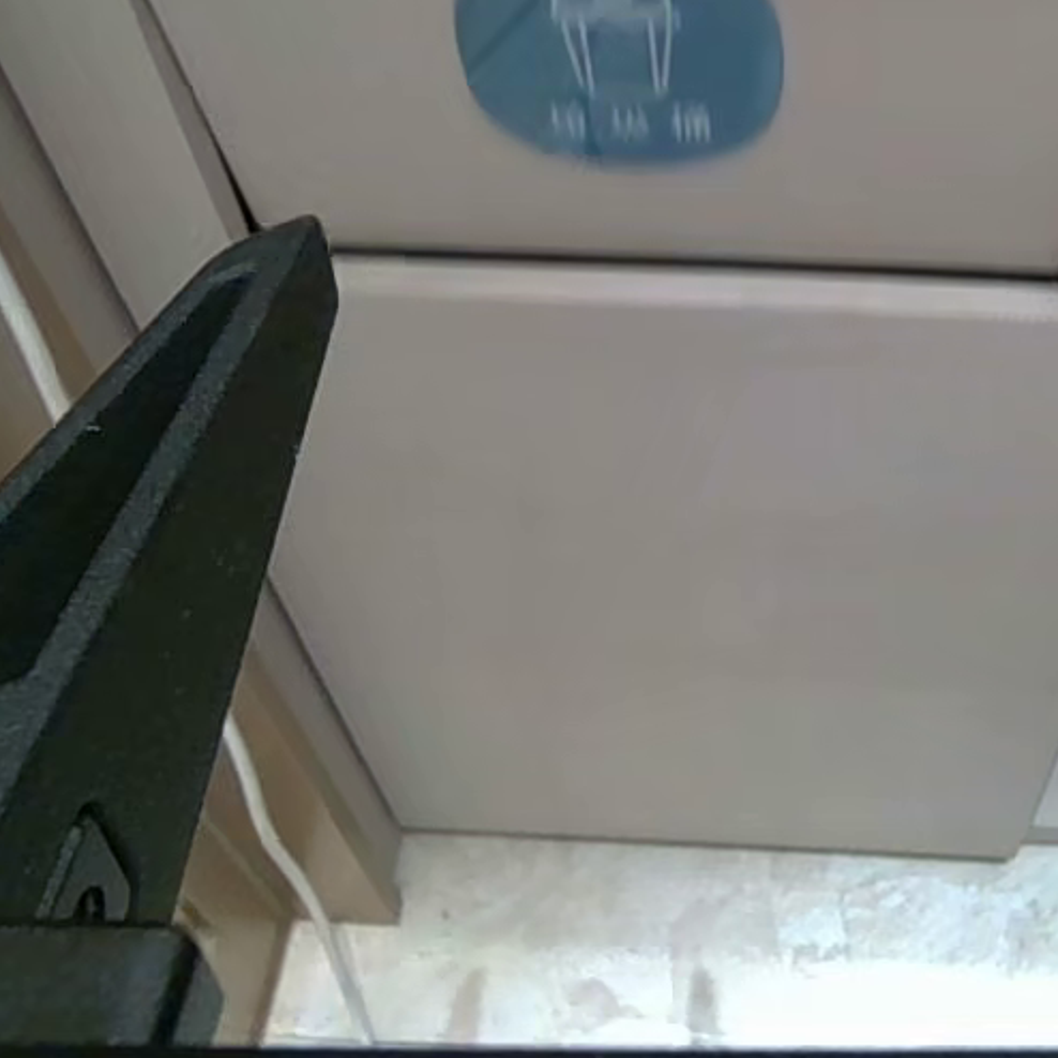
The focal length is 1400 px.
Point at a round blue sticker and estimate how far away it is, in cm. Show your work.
Pixel: (613, 22)
Endpoints: (459, 50), (780, 50)
Apparent size = 780 - 459 = 321 px
Physical size ≈ 9.8 cm
Distance = focal length · physical size / apparent size = 1400 · 9.8 / 321 = 42.7 cm
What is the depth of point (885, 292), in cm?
49.8
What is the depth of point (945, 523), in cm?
59.6
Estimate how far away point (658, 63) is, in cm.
42.7
